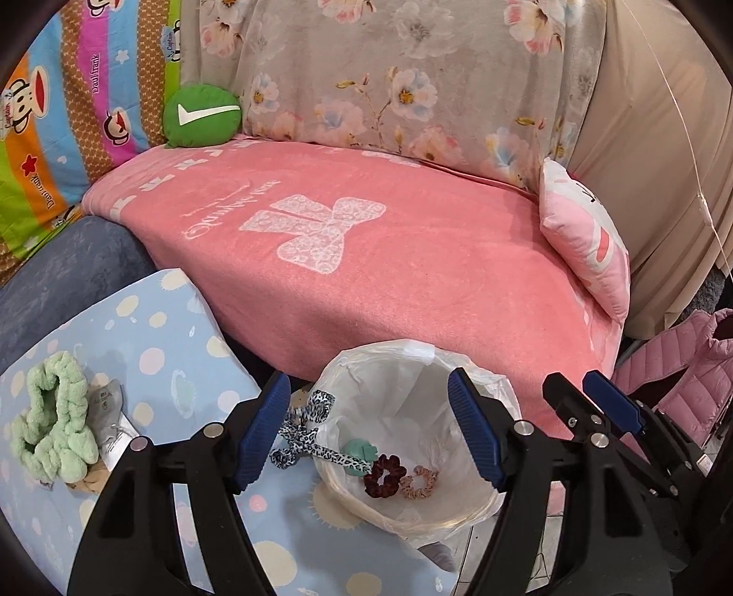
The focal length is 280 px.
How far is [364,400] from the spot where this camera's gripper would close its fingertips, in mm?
315

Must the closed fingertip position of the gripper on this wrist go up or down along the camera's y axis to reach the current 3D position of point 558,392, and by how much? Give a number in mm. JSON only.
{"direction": "down", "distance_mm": 19}

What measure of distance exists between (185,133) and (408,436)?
127.6cm

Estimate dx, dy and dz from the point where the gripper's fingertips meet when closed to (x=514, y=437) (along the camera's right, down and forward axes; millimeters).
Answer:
(46, 9, -59)

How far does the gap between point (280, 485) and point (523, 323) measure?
15.92 inches

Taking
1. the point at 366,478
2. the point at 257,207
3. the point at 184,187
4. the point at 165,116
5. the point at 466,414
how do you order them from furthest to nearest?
1. the point at 165,116
2. the point at 184,187
3. the point at 257,207
4. the point at 366,478
5. the point at 466,414

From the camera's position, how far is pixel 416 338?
0.377 m

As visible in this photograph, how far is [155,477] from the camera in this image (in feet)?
0.182

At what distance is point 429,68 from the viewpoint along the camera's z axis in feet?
2.026

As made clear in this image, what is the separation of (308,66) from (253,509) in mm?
1127

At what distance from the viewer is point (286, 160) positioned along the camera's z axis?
753mm

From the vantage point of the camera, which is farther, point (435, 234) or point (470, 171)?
point (470, 171)

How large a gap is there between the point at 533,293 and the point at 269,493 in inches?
20.05

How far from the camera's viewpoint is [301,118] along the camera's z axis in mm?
885

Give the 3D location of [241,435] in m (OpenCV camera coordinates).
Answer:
(-0.040, 0.044, 0.075)

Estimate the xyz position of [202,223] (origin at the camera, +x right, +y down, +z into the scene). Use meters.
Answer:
(-0.325, -0.146, 0.476)

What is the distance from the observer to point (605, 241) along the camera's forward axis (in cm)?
47.0

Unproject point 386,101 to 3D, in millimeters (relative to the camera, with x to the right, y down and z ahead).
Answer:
(62, -627, 745)

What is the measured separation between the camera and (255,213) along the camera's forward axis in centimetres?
52.2

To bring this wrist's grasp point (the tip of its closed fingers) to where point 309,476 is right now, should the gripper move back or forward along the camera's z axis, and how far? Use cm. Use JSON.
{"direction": "forward", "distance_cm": 11.9}

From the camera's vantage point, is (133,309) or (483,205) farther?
(483,205)

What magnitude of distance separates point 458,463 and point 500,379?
160 mm

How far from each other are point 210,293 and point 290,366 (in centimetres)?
21.1

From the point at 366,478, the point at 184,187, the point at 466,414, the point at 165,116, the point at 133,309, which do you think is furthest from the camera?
the point at 165,116

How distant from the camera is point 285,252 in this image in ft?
1.439

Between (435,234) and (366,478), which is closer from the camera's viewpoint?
(366,478)

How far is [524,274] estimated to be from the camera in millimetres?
484
